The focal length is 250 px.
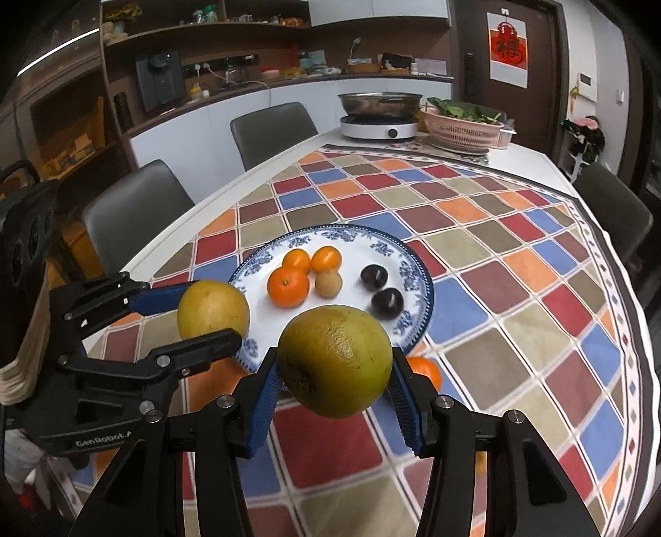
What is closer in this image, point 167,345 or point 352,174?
point 167,345

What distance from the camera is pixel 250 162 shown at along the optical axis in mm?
754

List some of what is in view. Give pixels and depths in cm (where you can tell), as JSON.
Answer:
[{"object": "greenish-yellow fruit", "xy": [335, 362], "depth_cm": 8.9}, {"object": "orange", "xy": [424, 370]}]

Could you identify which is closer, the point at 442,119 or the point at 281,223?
the point at 281,223

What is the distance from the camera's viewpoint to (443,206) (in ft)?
1.210

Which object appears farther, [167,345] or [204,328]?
[204,328]

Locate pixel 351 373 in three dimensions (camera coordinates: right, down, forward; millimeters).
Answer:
(6, 32, 89)

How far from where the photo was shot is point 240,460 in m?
0.152

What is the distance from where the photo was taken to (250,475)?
144 millimetres

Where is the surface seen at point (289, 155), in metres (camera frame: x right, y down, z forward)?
(-0.124, -0.359, 0.637)

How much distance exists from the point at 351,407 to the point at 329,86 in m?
2.034

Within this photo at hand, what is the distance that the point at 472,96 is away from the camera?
56.61 inches

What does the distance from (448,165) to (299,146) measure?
1.468 feet

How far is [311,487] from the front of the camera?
0.137 meters

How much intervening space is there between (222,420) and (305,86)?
1791 millimetres

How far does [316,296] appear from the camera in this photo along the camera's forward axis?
0.851 ft

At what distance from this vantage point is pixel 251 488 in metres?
0.136

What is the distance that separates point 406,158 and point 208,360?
0.596 m
